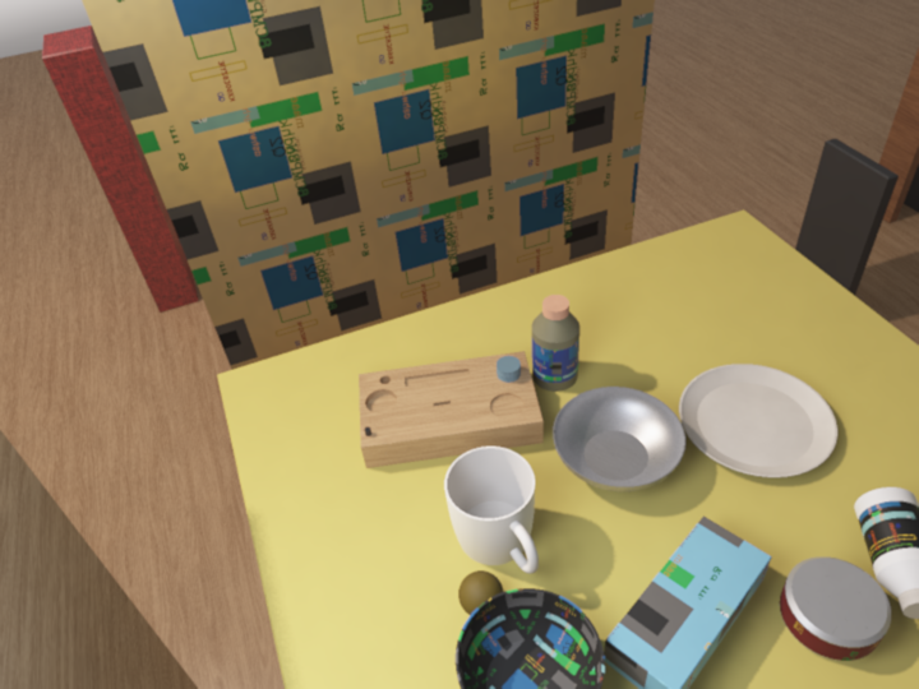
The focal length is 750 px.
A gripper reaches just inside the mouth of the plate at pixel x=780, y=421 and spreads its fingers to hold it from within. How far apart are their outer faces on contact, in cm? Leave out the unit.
16.2

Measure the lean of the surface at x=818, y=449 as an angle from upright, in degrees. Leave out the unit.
63

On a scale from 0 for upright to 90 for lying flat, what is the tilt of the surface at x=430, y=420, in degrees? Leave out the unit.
90

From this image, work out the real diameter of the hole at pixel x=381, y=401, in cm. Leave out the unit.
3.7

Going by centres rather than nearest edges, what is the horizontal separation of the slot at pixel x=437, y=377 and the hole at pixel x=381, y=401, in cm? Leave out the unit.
7.2

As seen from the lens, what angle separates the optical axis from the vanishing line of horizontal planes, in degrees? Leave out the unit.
43

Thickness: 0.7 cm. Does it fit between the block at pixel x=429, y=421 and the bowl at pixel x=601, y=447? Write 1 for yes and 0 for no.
1

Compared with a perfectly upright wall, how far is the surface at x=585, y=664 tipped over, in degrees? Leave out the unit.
33

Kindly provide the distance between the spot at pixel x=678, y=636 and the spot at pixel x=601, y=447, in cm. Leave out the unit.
24.1

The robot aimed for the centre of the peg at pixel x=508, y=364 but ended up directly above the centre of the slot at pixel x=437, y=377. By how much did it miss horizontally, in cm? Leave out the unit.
8.5

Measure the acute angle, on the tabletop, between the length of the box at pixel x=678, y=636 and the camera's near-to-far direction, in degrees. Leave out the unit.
47

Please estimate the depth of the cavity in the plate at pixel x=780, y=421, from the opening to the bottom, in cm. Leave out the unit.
1.0

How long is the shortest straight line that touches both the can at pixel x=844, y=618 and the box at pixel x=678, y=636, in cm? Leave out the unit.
1.8

